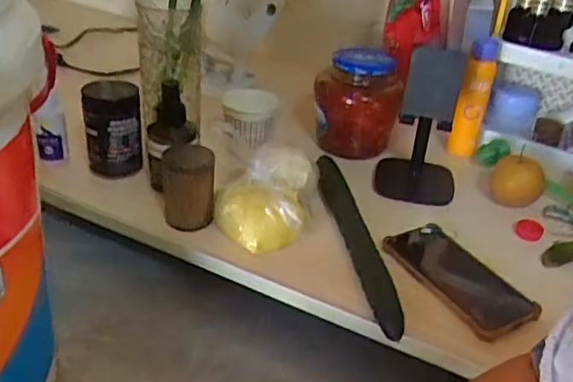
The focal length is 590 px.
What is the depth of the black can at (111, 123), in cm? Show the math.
Edges: (109, 79), (114, 179)
Actual size ≈ 12.0 cm
Size in the image = √((114 − 109)² + (179 − 79)²) = 100 px
Distance = focal length × actual size ÷ size in the image = 590 × 12.0 ÷ 100 = 70.8 cm
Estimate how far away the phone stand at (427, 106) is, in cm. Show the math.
Edges: (426, 46), (412, 203)
Actual size ≈ 19.8 cm
Size in the image = √((426 − 412)² + (203 − 46)²) = 158 px
Distance = focal length × actual size ÷ size in the image = 590 × 19.8 ÷ 158 = 73.9 cm
